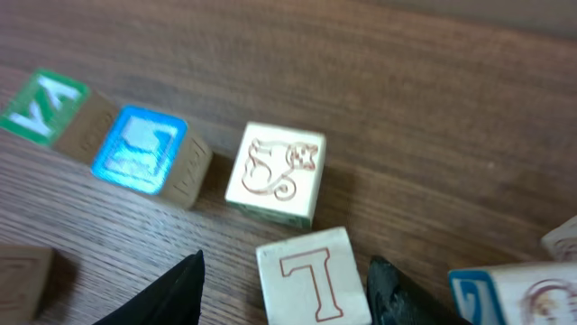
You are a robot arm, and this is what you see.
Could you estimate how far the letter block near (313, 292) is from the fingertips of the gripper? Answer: 1.2cm
